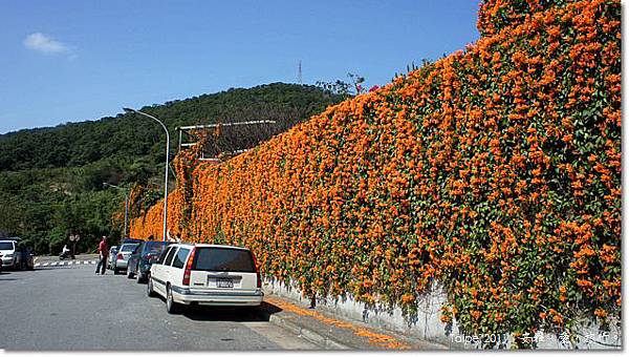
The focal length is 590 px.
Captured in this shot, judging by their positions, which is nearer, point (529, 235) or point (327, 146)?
point (529, 235)

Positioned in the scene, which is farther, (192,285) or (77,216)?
(77,216)

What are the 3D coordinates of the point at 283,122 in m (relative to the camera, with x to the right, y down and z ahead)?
(-2.20, -3.99, 41.81)

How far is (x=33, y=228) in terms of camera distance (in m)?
65.8

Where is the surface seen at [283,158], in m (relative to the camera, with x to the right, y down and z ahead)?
(-0.75, -0.50, 14.34)

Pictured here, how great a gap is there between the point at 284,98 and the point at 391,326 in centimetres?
4735

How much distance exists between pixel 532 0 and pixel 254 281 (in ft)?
24.3

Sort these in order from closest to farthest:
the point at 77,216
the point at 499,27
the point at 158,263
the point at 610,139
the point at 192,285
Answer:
the point at 610,139 → the point at 499,27 → the point at 192,285 → the point at 158,263 → the point at 77,216

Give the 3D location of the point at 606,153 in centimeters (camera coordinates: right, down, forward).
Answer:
(298, -25, 600)

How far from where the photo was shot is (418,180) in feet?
28.0

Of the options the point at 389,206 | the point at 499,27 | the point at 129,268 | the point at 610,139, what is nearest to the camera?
the point at 610,139

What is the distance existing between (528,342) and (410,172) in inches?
117

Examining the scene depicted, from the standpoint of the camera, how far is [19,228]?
63375mm

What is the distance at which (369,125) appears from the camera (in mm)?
10289

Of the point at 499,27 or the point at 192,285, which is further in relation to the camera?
the point at 192,285

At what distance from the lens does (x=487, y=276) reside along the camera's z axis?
282 inches

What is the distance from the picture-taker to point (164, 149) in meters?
73.4

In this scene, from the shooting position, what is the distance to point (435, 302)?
8344 mm

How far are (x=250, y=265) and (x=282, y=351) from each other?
3.63 meters

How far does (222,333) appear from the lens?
10.0m

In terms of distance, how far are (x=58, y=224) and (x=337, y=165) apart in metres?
63.1

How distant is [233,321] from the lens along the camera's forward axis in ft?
37.9

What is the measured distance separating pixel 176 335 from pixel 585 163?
261 inches
